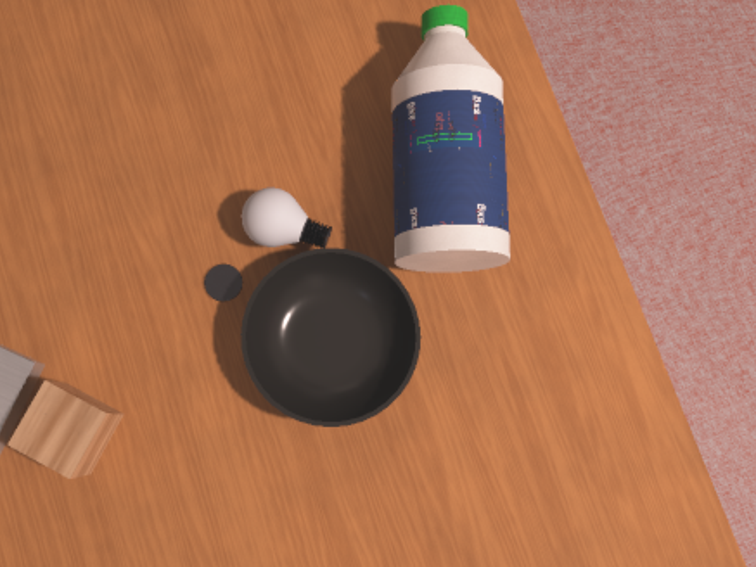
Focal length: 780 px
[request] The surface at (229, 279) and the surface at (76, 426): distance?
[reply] approximately 0.13 m
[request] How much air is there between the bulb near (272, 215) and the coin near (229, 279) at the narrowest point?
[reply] approximately 0.02 m
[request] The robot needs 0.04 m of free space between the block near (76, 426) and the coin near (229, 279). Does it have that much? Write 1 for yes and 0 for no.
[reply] 1
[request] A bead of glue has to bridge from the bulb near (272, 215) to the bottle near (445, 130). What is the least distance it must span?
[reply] approximately 0.04 m
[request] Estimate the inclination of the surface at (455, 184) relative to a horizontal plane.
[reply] approximately 4 deg
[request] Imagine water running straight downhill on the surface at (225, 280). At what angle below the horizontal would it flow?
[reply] approximately 0 deg
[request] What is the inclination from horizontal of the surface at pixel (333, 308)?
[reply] approximately 0 deg
